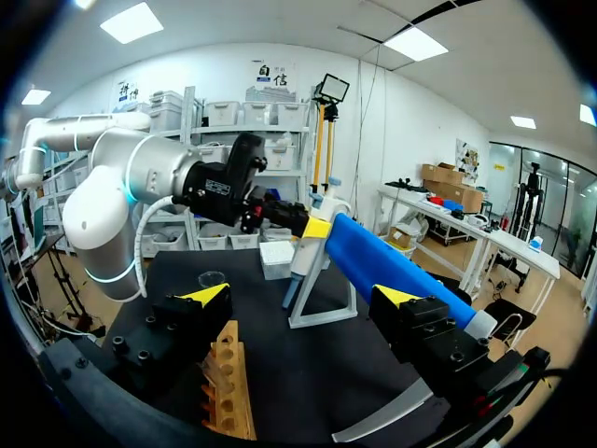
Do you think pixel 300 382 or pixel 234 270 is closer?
pixel 300 382

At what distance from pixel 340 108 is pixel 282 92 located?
0.78 meters

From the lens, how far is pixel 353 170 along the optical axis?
252.7 cm

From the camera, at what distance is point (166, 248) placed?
1567 mm

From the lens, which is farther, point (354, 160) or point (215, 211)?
point (354, 160)

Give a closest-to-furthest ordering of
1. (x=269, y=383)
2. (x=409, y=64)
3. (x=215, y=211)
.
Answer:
1. (x=215, y=211)
2. (x=269, y=383)
3. (x=409, y=64)

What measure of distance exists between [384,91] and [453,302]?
309.9 centimetres

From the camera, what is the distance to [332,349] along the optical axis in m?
0.34

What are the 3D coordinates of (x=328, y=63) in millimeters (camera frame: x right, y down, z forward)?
(343, -2017, 1980)

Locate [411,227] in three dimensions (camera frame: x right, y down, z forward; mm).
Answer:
(1583, 130, 2544)

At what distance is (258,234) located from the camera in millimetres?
1950

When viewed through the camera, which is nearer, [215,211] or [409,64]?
[215,211]

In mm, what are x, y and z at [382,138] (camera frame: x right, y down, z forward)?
(1155, -1146, 2506)

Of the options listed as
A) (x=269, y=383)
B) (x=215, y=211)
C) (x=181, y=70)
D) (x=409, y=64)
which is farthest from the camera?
(x=409, y=64)

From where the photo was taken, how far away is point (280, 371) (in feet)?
0.92

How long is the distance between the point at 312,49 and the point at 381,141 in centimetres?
161.3

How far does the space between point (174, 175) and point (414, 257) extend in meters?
2.63

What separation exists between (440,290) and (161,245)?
6.748 feet

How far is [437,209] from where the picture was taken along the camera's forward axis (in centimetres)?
153.5

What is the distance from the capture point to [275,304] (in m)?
0.46

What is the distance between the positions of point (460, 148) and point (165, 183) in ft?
15.32

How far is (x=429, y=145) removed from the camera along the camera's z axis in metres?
2.75

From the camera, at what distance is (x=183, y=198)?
18.7 centimetres
